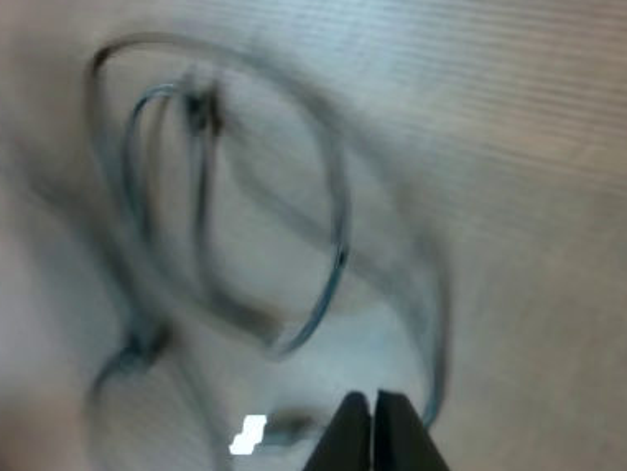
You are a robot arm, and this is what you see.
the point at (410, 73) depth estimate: 16.8 centimeters
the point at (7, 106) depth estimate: 32.5 centimeters
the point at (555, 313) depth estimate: 15.4 centimeters
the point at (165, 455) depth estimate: 29.5 centimeters
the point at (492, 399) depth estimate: 17.2 centimeters
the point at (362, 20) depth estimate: 17.5 centimeters
